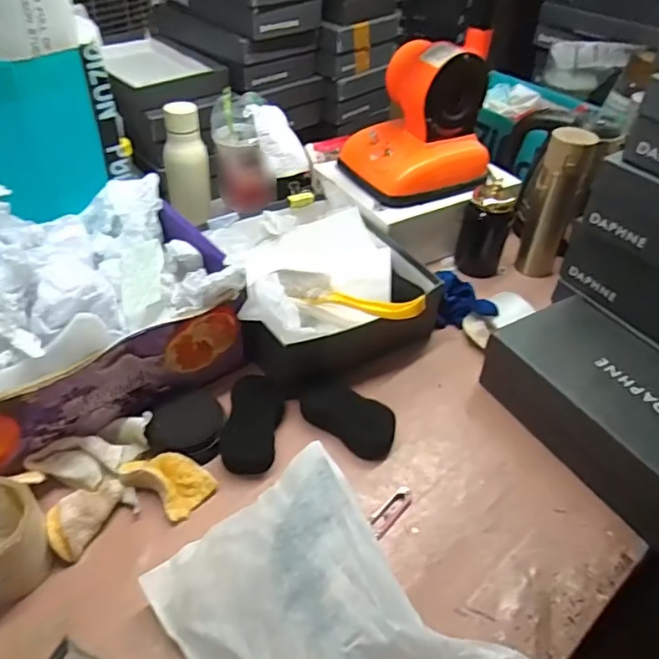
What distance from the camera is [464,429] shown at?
70.2 cm

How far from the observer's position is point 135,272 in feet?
2.19

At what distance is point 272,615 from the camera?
46.9 centimetres

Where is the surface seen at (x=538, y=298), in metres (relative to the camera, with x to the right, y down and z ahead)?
(0.357, -0.054, 0.946)

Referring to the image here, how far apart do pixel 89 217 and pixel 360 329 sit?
395mm

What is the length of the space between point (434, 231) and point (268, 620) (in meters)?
0.66

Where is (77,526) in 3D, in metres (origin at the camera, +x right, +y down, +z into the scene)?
(-0.252, 0.197, 0.552)

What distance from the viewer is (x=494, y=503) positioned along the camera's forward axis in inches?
24.36

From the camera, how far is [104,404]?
2.074 feet

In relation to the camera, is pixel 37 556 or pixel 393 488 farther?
pixel 393 488

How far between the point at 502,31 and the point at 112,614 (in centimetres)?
205.8

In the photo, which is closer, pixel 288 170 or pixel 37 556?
pixel 37 556

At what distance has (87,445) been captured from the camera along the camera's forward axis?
620mm

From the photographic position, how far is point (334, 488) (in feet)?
1.79

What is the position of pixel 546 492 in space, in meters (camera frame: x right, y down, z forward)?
(0.249, 0.186, 0.634)

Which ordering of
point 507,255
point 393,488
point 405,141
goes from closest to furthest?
1. point 393,488
2. point 405,141
3. point 507,255

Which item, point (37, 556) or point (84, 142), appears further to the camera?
point (84, 142)

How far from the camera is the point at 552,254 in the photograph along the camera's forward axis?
90.0 centimetres

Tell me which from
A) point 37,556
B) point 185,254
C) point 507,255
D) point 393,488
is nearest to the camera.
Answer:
point 37,556

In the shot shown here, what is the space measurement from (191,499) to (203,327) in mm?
199

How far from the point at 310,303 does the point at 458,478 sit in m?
0.29

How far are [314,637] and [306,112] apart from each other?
0.96 metres

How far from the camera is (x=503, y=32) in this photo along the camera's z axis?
1911mm
